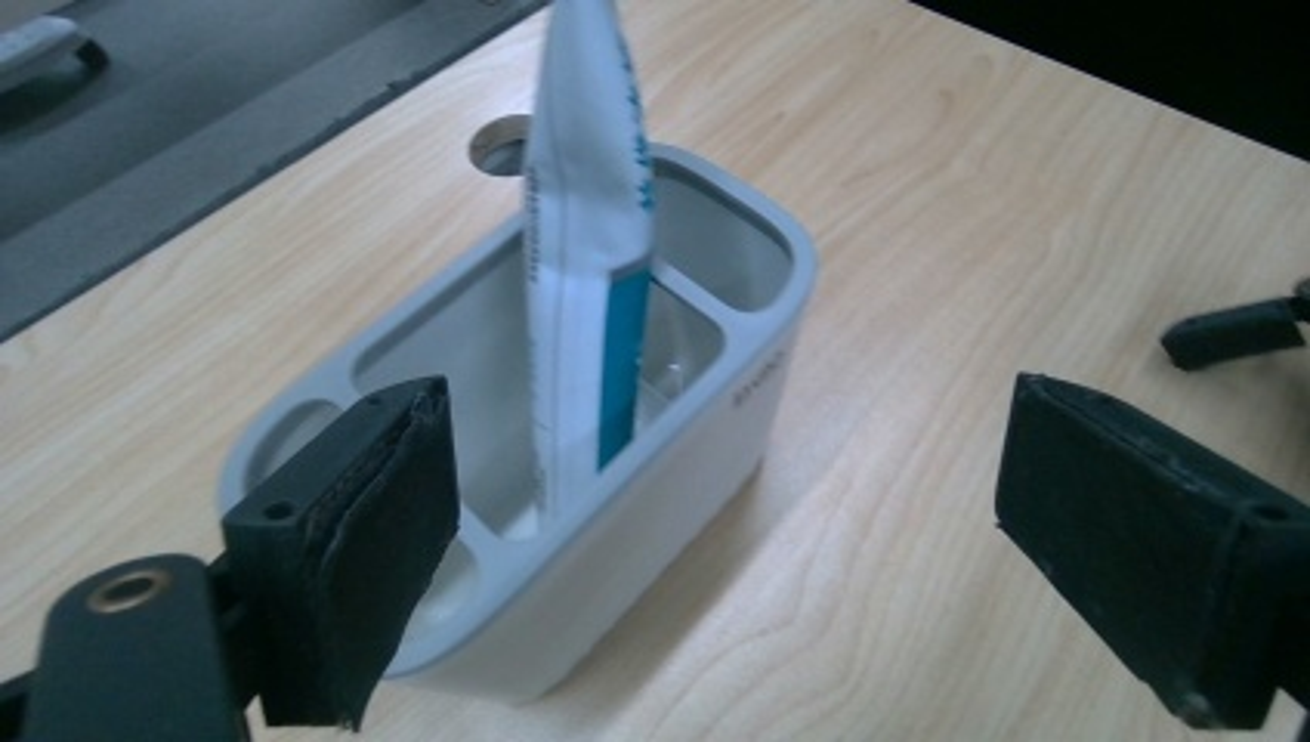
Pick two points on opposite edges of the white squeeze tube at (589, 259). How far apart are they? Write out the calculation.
True span ≈ 2.9 cm
Edge pixels: (529, 259), (647, 259)
Span in pixels = 647 - 529 = 118 px
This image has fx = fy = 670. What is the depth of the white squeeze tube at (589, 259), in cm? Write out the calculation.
Depth = focal length * true span / span in pixels = 670 * 2.9 / 118 = 16.5 cm
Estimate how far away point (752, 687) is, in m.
0.225
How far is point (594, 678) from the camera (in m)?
0.229
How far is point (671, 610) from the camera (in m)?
0.239
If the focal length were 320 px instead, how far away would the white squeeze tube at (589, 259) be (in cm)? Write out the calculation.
Depth = focal length * true span / span in pixels = 320 * 2.9 / 118 = 7.9 cm
